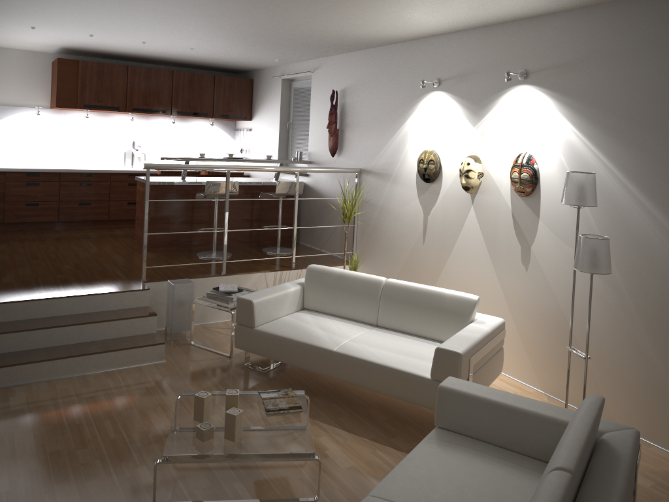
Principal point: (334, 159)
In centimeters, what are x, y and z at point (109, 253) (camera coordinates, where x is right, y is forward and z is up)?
(-243, 619, -101)

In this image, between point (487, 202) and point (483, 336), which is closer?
point (483, 336)

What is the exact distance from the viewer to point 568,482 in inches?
70.8

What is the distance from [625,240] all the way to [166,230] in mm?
4676

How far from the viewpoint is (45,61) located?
780cm

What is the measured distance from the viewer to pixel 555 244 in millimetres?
4162

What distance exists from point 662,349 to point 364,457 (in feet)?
6.32

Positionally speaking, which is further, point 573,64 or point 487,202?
point 487,202

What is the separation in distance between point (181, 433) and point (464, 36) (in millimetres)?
3751

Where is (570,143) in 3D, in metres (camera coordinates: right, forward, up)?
(1.68, 4.08, 0.11)

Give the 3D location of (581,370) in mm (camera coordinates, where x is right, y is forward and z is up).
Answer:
(1709, 3964, -1465)

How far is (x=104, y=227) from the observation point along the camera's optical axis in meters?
7.73

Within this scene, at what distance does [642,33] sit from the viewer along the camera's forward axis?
3.66 meters

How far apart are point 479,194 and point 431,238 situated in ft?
2.40

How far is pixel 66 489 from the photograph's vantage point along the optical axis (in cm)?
281

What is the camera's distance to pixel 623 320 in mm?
3716

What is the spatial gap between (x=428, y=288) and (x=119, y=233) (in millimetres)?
4774

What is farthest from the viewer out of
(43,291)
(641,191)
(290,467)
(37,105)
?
(37,105)

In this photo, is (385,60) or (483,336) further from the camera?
(385,60)

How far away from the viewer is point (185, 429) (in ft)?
9.70

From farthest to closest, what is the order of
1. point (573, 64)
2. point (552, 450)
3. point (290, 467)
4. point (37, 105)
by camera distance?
point (37, 105)
point (573, 64)
point (290, 467)
point (552, 450)

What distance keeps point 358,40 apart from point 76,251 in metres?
3.75

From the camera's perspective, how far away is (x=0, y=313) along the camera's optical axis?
428 cm
